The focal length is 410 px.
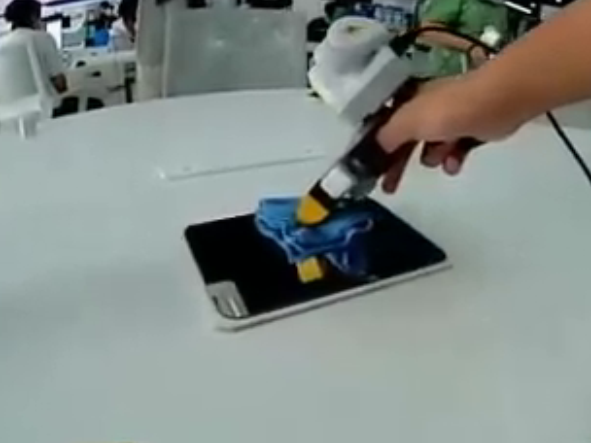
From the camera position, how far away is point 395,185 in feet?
1.31

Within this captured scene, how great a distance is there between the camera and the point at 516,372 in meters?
0.26

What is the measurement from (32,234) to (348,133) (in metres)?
0.59

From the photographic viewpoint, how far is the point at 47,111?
1.84 meters

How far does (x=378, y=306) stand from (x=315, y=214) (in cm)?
10.8

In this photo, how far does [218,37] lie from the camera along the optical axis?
3.908ft

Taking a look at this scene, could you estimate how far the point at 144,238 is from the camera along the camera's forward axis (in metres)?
0.42

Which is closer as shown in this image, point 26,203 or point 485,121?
point 485,121

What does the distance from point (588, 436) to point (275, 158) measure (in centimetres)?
55.6

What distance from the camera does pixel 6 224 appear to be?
0.46 metres

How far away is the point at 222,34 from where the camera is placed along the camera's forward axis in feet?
3.92

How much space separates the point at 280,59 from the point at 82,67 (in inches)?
74.51

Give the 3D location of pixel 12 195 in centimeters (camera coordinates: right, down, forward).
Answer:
(-44.7, -5.5, 53.8)

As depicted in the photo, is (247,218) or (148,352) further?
(247,218)

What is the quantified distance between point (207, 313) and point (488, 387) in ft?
0.74

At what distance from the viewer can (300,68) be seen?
4.281 feet

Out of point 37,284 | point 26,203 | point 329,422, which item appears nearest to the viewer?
point 329,422

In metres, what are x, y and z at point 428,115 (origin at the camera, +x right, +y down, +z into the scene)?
(0.098, -0.082, 0.295)

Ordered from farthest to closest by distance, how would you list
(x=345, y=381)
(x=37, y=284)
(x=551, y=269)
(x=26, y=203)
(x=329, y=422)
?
(x=26, y=203), (x=551, y=269), (x=37, y=284), (x=345, y=381), (x=329, y=422)

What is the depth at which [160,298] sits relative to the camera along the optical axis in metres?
0.34

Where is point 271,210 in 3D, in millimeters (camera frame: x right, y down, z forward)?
(-26, -11, 434)

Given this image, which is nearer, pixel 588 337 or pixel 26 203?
pixel 588 337

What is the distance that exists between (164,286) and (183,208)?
151 mm
